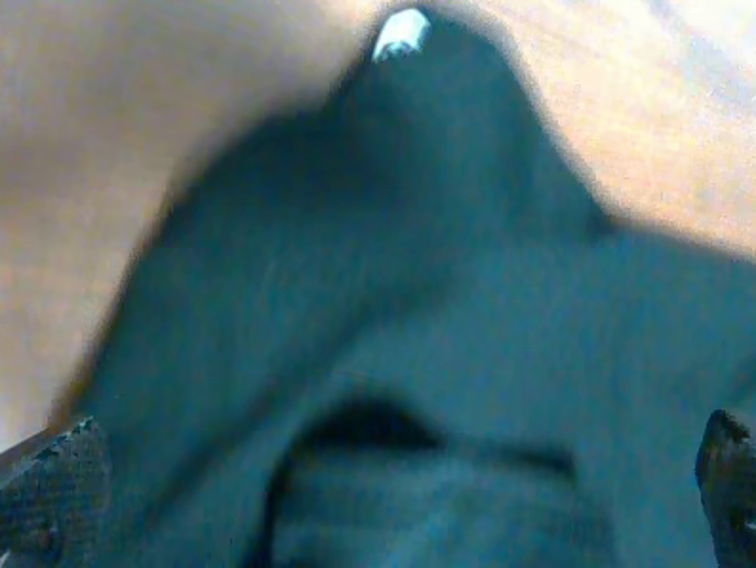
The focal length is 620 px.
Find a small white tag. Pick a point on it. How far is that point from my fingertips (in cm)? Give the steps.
Where the fingertips would meet: pixel (386, 445), depth ≈ 9.5 cm
Small white tag: pixel (400, 37), depth ≈ 24.9 cm
Ahead = object depth − fingertip depth = 24.9 − 9.5 = 15.4 cm
Right of the fingertips ≈ 0.4 cm
Down from the fingertips ≈ -11.0 cm
Total distance = √(ahead² + right² + down²) = √(15.4² + 0.4² + (-11.0)²) = 18.9 cm
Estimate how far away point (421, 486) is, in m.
0.221
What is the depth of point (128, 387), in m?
0.189
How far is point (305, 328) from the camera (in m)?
0.218
